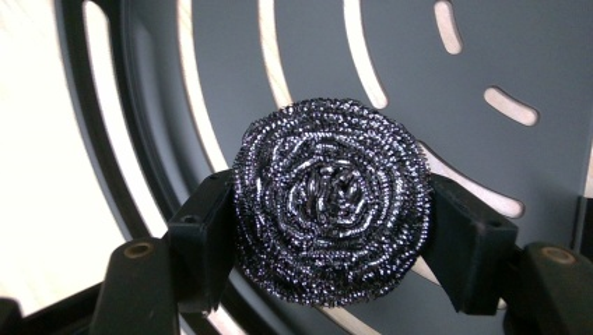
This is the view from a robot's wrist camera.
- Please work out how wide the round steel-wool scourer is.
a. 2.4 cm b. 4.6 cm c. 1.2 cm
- b.
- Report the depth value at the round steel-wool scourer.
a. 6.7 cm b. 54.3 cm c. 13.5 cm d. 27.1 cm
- a.
